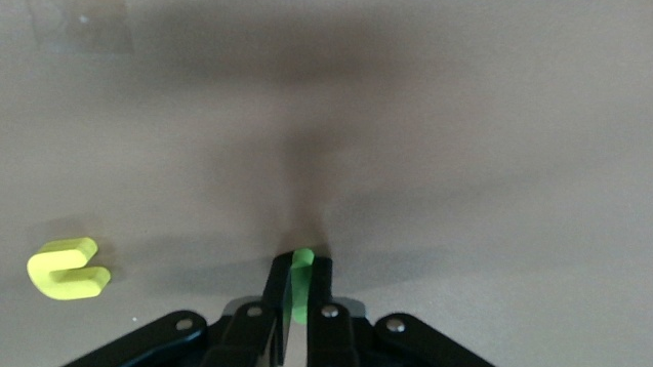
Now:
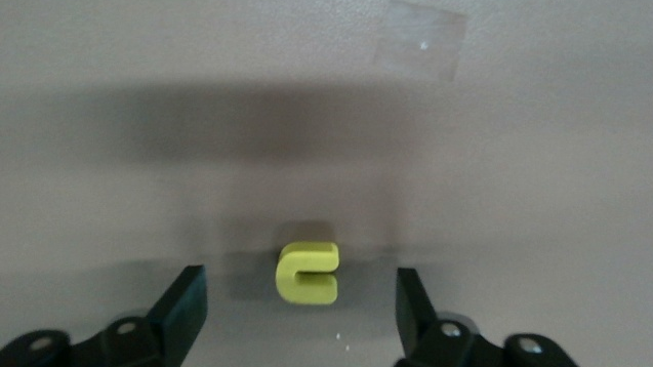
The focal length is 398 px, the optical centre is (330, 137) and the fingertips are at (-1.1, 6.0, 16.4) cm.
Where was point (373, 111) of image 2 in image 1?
[63, 100]
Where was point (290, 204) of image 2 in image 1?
[28, 206]
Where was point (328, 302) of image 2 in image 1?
[95, 295]
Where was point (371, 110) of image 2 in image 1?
[60, 99]
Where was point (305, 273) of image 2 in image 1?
[65, 271]
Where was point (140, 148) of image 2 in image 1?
out of view
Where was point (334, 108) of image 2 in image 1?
[20, 104]
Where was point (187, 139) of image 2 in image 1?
out of view
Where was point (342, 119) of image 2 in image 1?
[34, 114]
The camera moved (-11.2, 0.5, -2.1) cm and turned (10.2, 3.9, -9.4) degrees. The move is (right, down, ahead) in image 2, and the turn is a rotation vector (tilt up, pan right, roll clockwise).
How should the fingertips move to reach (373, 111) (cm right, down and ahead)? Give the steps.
In image 1: (63, 100)
Lens distortion: small
With the camera's turn undone = (63, 100) rotated by (-10.2, -3.9, 9.4) degrees = (29, 124)
Parallax in x = 29 − 373 = -344 px
Pixels from centre = 29 − 330 = -301 px
Depth = (focal length × move right − pixels from centre × move ahead) / parallax = (398 × (-11.2) − (-301) × (-2.1)) / (-344) = (-4457.6 − 632.1) / (-344) = -5089.7 / (-344) = 14.8 cm
Right of the camera = (x − centre x) × depth / focal length = (373 − 330) × 14.8 / 398 = 1.6 cm
Down from the camera = (y − centre y) × depth / focal length = (111 − 137) × 14.8 / 398 = -1.0 cm
From the fingertips = (right, down, depth) − fingertips = (1.6, -1.0, 14.8) − (-1.1, 6.0, 16.4) = (2.7, -7.0, -1.6) cm
Would closing now pinch that exact spot? no
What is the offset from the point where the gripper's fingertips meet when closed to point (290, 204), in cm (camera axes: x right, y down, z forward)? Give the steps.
In image 1: (28, 206)
Lens distortion: small
With the camera's turn undone = (28, 206) rotated by (-10.2, -3.9, 9.4) degrees = (-44, 229)
Parallax in x = -44 − 290 = -334 px
Pixels from centre = -44 − 330 = -374 px
Depth = (focal length × move right − pixels from centre × move ahead) / parallax = (398 × (-11.2) − (-374) × (-2.1)) / (-334) = (-4457.6 − 785.4) / (-334) = -5243 / (-334) = 15.7 cm
Right of the camera = (x − centre x) × depth / focal length = (290 − 330) × 15.7 / 398 = -1.6 cm
Down from the camera = (y − centre y) × depth / focal length = (204 − 137) × 15.7 / 398 = 2.6 cm
From the fingertips = (right, down, depth) − fingertips = (-1.6, 2.6, 15.7) − (-1.1, 6.0, 16.4) = (-0.5, -3.4, -0.7) cm
Would closing now pinch that exact spot? no
